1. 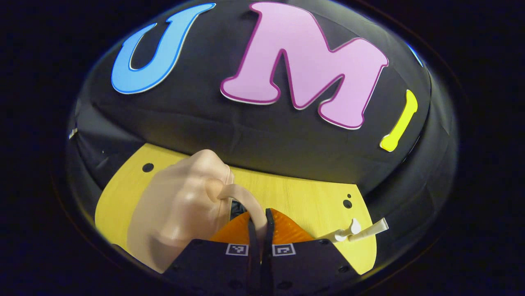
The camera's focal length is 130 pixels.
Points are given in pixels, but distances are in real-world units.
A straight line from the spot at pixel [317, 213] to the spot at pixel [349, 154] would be 0.27m long.
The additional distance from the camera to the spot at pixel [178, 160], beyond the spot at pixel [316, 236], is 0.14m.
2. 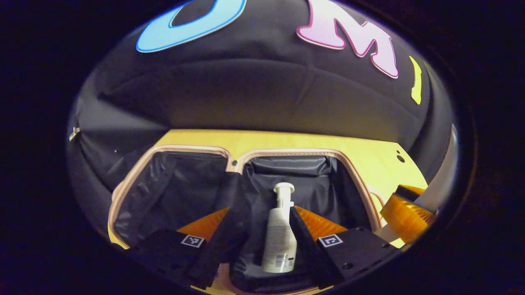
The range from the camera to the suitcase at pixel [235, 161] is 0.25m.
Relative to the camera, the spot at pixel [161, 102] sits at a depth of 0.29m.
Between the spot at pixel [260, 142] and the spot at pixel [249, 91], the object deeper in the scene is the spot at pixel [260, 142].
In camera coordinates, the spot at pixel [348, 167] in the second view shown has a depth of 0.23m.
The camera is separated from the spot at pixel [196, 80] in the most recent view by 0.25m.
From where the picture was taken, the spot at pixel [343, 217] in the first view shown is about 0.42m away.
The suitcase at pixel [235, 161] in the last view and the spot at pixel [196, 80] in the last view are 0.24m apart.
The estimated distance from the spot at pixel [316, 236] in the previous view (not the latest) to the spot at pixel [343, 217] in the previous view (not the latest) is 0.18m.
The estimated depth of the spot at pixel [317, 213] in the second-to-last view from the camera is 0.43m.
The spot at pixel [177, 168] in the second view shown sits 0.25m from the camera.
